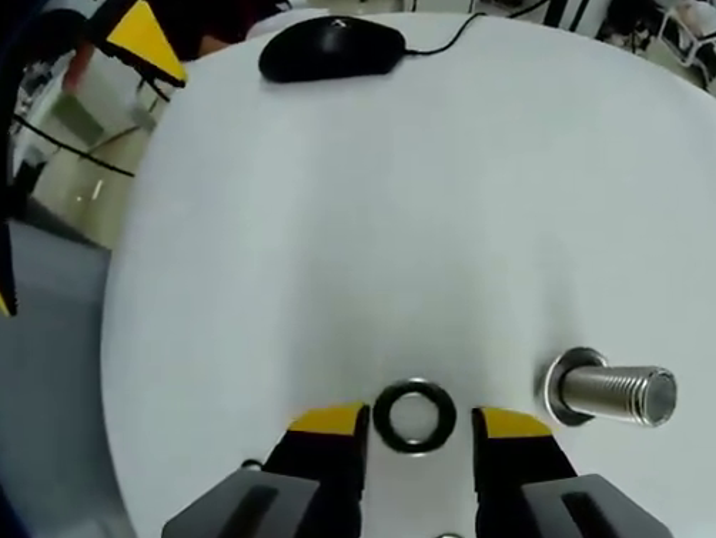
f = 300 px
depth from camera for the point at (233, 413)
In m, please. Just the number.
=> 0.131
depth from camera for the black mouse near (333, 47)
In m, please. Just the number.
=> 0.165
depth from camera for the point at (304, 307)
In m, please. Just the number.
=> 0.139
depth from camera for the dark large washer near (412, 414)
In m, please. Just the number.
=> 0.118
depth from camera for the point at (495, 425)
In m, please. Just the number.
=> 0.082
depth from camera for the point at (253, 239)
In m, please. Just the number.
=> 0.155
